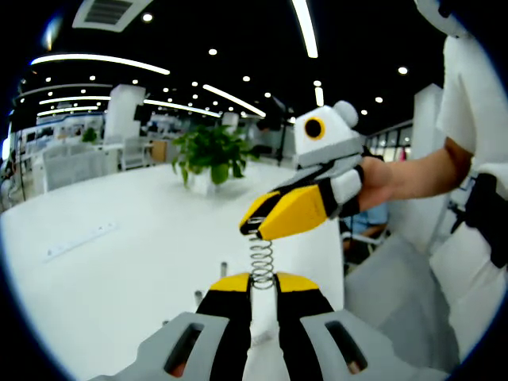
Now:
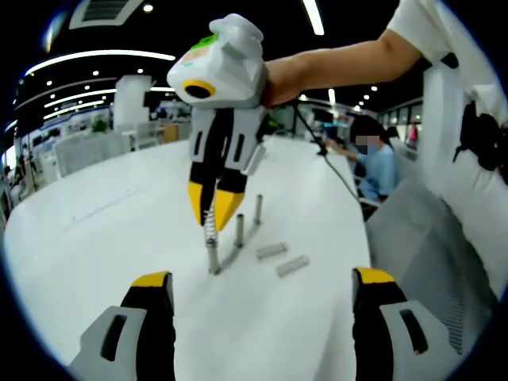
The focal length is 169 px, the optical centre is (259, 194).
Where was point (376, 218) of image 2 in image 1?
[358, 275]
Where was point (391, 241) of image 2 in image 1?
[371, 306]
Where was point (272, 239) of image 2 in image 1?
hidden
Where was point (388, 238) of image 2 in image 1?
[368, 301]
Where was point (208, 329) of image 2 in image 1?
out of view
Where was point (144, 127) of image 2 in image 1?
[134, 141]
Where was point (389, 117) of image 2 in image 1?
[377, 140]
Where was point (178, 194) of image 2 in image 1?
[148, 241]
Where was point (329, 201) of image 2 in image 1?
[308, 252]
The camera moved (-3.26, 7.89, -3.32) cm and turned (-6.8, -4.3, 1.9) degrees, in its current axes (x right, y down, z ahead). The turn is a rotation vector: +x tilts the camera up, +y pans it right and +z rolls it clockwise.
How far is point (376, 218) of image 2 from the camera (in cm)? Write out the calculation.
In image 1: (358, 275)
Lens distortion: too large to triangulate
Depth ≈ 32.5 cm
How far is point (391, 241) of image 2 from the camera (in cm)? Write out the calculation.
In image 1: (371, 306)
Lens distortion: too large to triangulate
Depth ≈ 24.5 cm
